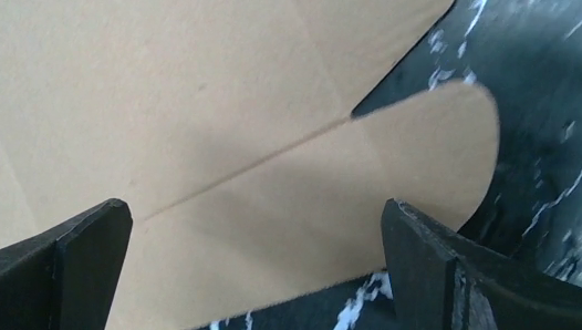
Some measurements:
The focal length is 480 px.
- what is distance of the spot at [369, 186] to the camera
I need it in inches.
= 6
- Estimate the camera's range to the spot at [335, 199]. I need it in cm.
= 17
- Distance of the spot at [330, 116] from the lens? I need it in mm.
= 160
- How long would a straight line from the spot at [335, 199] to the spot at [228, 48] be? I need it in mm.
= 66
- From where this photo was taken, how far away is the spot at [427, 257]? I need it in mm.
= 106
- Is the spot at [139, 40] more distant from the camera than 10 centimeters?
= Yes
